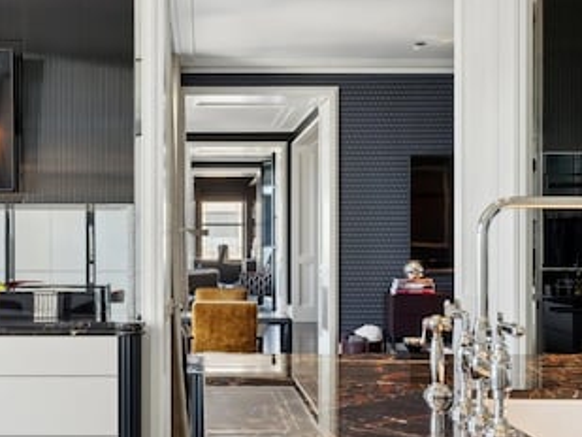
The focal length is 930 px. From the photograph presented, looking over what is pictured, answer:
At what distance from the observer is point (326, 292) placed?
7.96 metres

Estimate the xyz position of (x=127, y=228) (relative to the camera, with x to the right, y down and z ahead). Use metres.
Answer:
(-0.68, 0.04, 3.82)

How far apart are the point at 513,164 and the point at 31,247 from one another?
198cm

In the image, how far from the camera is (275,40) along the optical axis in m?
6.87

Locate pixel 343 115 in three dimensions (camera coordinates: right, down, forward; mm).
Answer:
(419, -830, 7682)

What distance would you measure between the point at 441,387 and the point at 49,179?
2363 millimetres

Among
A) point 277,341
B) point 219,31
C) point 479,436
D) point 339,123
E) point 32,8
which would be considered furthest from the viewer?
point 277,341

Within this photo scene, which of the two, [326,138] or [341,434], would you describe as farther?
[326,138]

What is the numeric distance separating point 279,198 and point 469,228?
7.98 m

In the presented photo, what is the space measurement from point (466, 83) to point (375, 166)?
356 centimetres

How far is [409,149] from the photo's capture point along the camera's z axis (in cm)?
776

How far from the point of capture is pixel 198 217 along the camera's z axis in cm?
1781

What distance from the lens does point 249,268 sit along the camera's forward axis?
1712cm

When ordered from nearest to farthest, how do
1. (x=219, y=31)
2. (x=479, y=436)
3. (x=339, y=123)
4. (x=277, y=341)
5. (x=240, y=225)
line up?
(x=479, y=436), (x=219, y=31), (x=339, y=123), (x=277, y=341), (x=240, y=225)

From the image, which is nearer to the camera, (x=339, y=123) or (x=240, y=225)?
(x=339, y=123)

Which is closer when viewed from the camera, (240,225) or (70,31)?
(70,31)

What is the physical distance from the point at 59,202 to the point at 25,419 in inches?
34.2

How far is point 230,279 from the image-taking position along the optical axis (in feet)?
56.1

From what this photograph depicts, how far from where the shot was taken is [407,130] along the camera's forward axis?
7.74m

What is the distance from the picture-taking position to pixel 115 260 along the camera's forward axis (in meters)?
3.85

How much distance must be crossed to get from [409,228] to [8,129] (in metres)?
4.63

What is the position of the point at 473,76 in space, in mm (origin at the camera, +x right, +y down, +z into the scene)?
(770, -603, 4094)

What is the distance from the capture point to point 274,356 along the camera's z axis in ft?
7.61
